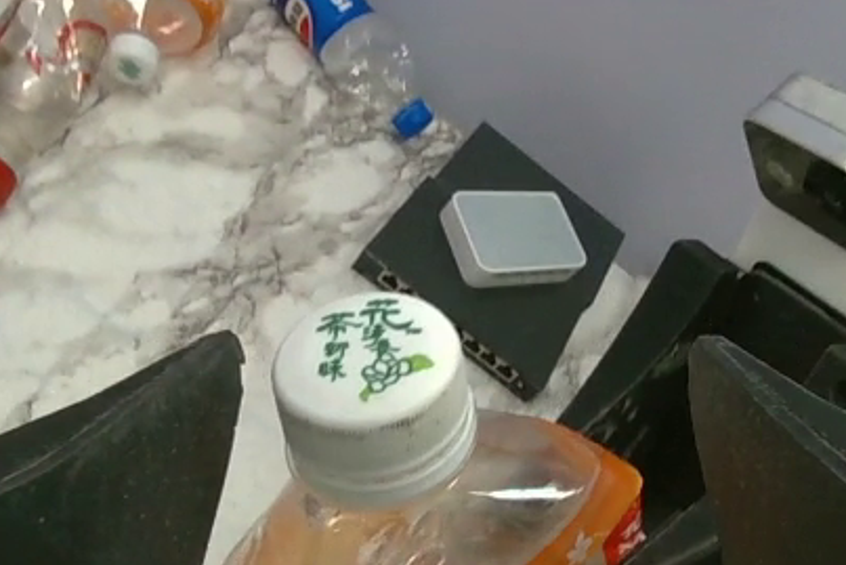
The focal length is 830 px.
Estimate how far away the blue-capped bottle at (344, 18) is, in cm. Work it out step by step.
Real size ≈ 5.9 cm
Edge pixels: (308, 49), (364, 1)
Apparent size = √((364 - 308)² + (49 - 1)²) = 74 px
Distance from the camera = focal length · real size / apparent size = 830 · 5.9 / 74 = 66.2 cm
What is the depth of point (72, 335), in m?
0.452
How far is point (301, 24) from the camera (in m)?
0.664
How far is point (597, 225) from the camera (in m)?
0.702
